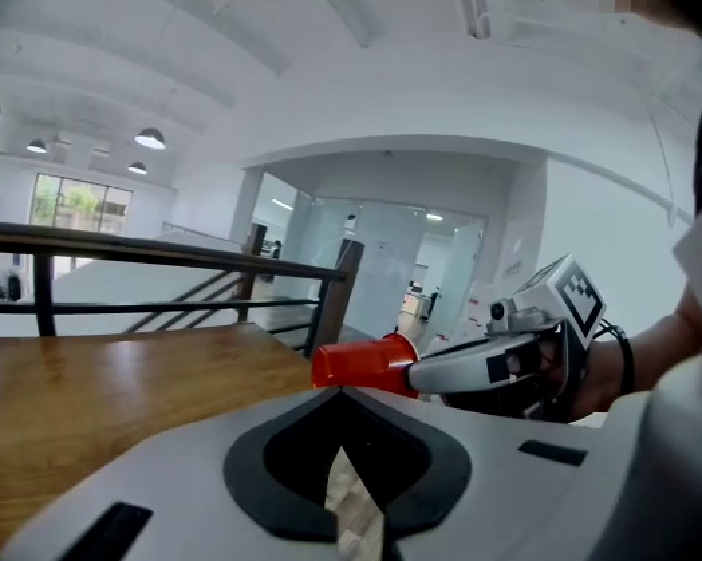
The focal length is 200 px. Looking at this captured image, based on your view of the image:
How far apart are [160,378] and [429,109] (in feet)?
6.835

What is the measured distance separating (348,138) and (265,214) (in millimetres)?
2849

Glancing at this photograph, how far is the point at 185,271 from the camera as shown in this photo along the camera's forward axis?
5.717 ft

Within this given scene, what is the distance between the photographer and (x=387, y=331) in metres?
3.358

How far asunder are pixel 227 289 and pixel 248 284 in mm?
273

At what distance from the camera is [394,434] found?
0.062 meters

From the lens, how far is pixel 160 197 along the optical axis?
11.604 feet

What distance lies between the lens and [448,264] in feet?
11.242

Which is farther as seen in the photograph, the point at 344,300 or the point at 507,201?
the point at 507,201

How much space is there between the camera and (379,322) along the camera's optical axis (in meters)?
3.432

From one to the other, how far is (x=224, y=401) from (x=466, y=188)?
3.601 m

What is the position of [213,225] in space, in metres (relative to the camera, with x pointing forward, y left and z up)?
(2.938, 2.297, 0.947)

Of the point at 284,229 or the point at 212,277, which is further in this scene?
the point at 284,229

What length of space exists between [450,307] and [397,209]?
6.106 feet

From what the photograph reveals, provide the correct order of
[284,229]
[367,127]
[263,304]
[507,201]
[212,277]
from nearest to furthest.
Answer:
[263,304]
[367,127]
[212,277]
[507,201]
[284,229]

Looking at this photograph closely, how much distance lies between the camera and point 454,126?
3.813 ft

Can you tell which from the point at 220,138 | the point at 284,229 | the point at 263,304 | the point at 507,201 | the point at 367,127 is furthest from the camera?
the point at 284,229

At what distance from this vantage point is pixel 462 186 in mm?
2798

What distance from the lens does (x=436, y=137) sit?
1.242 metres

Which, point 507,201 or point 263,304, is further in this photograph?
point 507,201

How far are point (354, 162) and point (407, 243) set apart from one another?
1.763m

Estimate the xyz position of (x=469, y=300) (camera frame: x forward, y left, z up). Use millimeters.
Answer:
(2222, -1403, -230)

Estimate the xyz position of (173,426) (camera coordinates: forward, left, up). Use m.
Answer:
(0.255, 0.341, -0.284)
